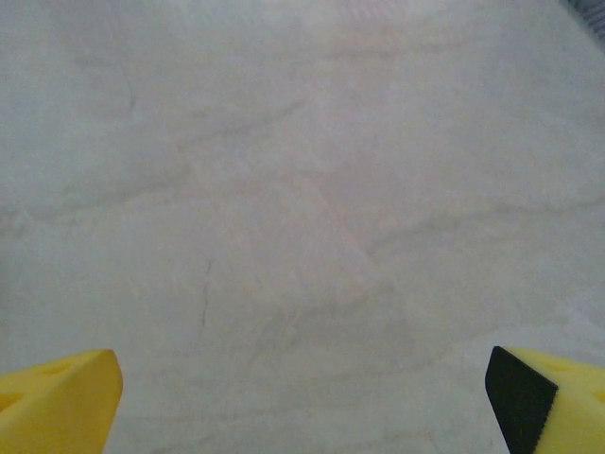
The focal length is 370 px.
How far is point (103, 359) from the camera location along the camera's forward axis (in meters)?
0.087

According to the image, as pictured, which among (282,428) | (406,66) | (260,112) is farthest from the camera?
(406,66)

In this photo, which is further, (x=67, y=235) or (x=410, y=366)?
(x=67, y=235)

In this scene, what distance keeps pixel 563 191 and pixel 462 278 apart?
9.2cm

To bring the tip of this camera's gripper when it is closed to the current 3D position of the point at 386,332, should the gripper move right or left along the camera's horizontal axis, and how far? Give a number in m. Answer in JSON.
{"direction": "right", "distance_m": 0.039}

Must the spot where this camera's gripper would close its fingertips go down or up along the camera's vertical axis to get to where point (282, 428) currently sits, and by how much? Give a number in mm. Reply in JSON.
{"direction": "down", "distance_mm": 46}

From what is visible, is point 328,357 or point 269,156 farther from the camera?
point 269,156

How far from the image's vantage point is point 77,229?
20.6 centimetres

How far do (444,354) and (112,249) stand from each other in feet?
0.574

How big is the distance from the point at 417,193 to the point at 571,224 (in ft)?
0.276

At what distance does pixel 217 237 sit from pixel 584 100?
0.888ft

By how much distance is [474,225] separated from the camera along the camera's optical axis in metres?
0.203

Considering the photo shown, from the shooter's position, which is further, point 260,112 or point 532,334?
point 260,112

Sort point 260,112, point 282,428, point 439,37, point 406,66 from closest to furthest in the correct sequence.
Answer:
point 282,428 → point 260,112 → point 406,66 → point 439,37

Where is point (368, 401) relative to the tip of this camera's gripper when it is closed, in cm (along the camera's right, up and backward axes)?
(2.8, -3.7, -6.2)

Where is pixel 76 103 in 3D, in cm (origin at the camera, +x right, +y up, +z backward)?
(-16.2, 9.1, -26.9)

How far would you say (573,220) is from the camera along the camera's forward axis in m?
0.203

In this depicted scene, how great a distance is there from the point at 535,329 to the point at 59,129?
0.309m

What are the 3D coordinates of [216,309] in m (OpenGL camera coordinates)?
(-0.040, -0.039, -0.179)

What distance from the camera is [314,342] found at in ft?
0.554

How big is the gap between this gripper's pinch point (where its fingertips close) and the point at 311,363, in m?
0.075

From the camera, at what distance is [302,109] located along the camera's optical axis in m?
0.260

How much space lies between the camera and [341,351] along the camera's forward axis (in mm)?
166

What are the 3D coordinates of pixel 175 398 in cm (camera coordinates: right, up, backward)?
(-5.2, -7.2, -15.6)

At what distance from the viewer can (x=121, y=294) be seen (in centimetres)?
18.4

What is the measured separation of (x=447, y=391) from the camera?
15.6 cm

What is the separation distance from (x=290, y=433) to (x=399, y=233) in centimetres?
11.2
